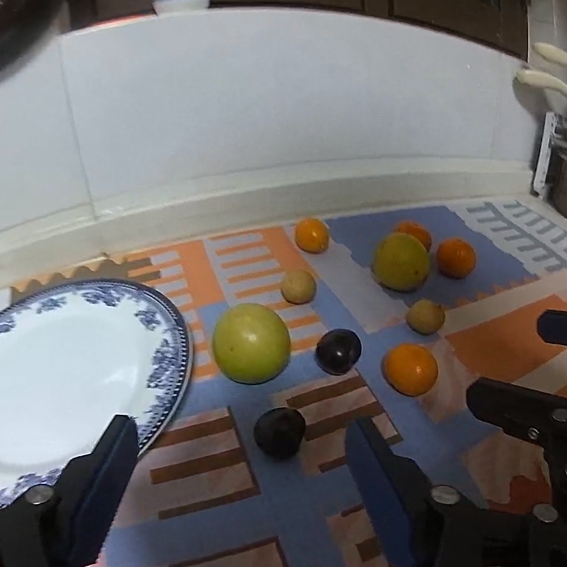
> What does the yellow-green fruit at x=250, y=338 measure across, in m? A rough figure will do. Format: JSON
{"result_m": 0.05}
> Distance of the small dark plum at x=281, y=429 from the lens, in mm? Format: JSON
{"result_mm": 187}
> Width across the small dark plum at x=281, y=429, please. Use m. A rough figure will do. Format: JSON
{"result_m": 0.03}
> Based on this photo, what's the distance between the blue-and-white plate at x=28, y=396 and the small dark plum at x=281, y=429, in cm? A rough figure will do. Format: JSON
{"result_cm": 18}
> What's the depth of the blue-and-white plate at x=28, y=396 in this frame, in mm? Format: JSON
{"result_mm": 235}
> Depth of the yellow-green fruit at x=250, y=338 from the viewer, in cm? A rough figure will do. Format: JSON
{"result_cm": 22}
